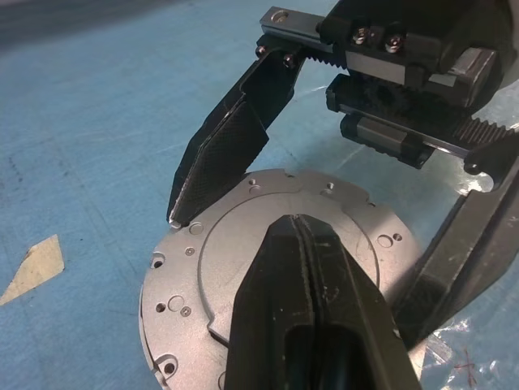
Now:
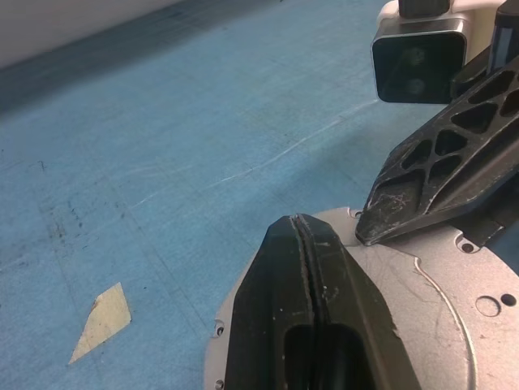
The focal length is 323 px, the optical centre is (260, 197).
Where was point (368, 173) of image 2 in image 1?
[308, 150]
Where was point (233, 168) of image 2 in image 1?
[182, 137]
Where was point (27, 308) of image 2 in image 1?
out of view
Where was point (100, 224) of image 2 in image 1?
[42, 181]
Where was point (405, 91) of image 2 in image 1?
moved
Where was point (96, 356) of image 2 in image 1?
[24, 300]
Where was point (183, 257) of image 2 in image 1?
[123, 214]
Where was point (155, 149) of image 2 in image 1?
[106, 114]
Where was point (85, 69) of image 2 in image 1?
[41, 30]
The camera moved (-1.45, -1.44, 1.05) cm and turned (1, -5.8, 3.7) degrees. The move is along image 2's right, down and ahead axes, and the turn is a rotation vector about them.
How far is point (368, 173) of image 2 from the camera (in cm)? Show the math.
In image 1: (308, 150)
Lens distortion: small
With the camera's turn undone = (308, 150) rotated by (-1, 5.8, -3.7) degrees = (339, 151)
Shift in x = 339 − 368 = -29 px
Pixels from centre = 339 − 260 = 79 px
Depth = (focal length × move right − pixels from centre × move ahead) / shift = (323 × (-1.45) − 79 × 1.05) / (-29) = (-468.35 − 82.95) / (-29) = -551.3 / (-29) = 19.0 cm
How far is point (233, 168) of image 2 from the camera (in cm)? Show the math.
In image 1: (182, 137)
Lens distortion: small
With the camera's turn undone = (182, 137) rotated by (-1, 5.8, -3.7) degrees = (213, 148)
Shift in x = 213 − 233 = -20 px
Pixels from centre = 213 − 260 = -47 px
Depth = (focal length × move right − pixels from centre × move ahead) / shift = (323 × (-1.45) − (-47) × 1.05) / (-20) = (-468.35 − (-49.35)) / (-20) = -419 / (-20) = 20.9 cm
